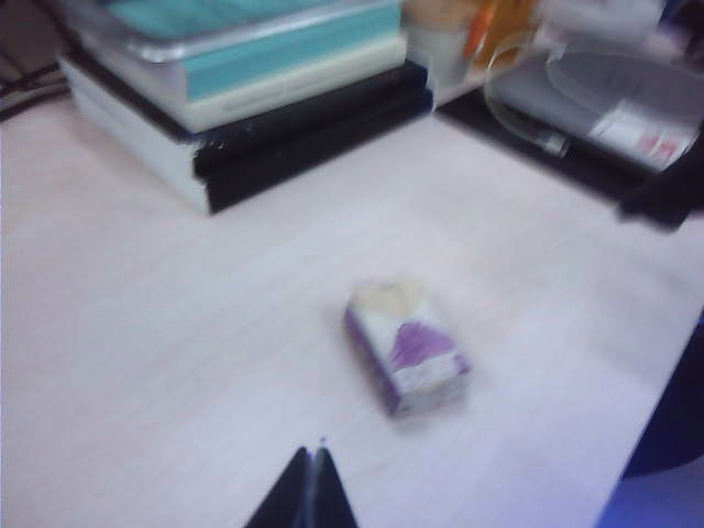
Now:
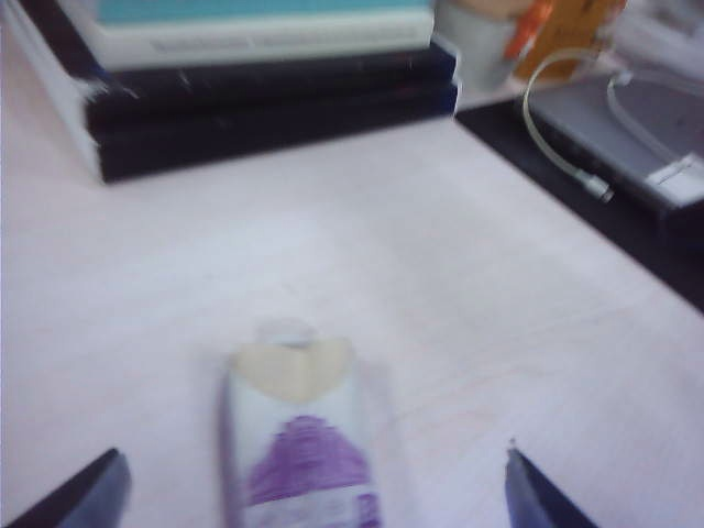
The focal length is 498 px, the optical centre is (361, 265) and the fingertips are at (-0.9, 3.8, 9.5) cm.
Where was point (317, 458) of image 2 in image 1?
[423, 343]
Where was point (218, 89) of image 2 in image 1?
[271, 129]
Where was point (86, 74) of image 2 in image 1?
[186, 137]
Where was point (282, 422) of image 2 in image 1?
[396, 328]
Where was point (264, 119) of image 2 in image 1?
[304, 144]
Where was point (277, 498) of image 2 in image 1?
[408, 366]
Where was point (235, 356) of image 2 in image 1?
[352, 299]
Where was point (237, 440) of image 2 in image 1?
[373, 341]
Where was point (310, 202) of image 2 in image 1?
[354, 198]
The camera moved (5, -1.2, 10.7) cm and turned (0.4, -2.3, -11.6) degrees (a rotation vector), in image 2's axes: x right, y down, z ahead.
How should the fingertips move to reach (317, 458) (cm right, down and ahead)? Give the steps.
Match in image 1: (423, 343)
Lens distortion: small
Corrected for the turn = (423, 343) rotated by (-0.4, 2.3, 11.6) degrees = (426, 360)
Shift in x = 426 - 317 = 109 px
Pixels from centre = 426 - 361 = 65 px
Depth = (focal length × move right - pixels from centre × move ahead) / shift = (498 × 5 - 65 × 10.7) / 109 = (2490 - 695.5) / 109 = 1794.5 / 109 = 16.5 cm
Right of the camera = (x - centre x) × depth / focal length = (317 - 361) × 16.5 / 498 = -1.5 cm
Down from the camera = (y - centre y) × depth / focal length = (458 - 265) × 16.5 / 498 = 6.4 cm
From the fingertips = (right, down, depth) - fingertips = (-1.5, 6.4, 16.5) - (-0.9, 3.8, 9.5) = (-0.6, 2.6, 7.0) cm
Between the fingers? no
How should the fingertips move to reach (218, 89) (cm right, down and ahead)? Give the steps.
Match in image 1: (271, 129)
Lens distortion: small
Corrected for the turn = (271, 129) rotated by (-0.4, 2.3, 11.6) degrees = (320, 120)
Shift in x = 320 - 218 = 102 px
Pixels from centre = 320 - 361 = -41 px
Depth = (focal length × move right - pixels from centre × move ahead) / shift = (498 × 5 - (-41) × 10.7) / 102 = (2490 - (-438.7)) / 102 = 2928.7 / 102 = 28.7 cm
Right of the camera = (x - centre x) × depth / focal length = (218 - 361) × 28.7 / 498 = -8.2 cm
Down from the camera = (y - centre y) × depth / focal length = (89 - 265) × 28.7 / 498 = -10.1 cm
From the fingertips = (right, down, depth) - fingertips = (-8.2, -10.1, 28.7) - (-0.9, 3.8, 9.5) = (-7.3, -13.9, 19.2) cm
Between the fingers? no
